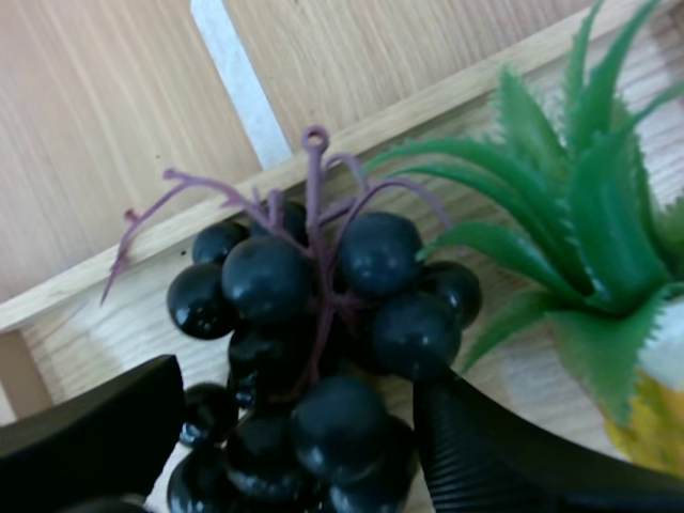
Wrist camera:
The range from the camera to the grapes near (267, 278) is 87 millimetres.
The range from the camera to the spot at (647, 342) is 75 millimetres.
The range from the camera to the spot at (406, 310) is 88 millimetres.
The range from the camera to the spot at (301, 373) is 101 millimetres.
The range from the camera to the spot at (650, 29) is 112 millimetres.
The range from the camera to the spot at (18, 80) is 163 millimetres.
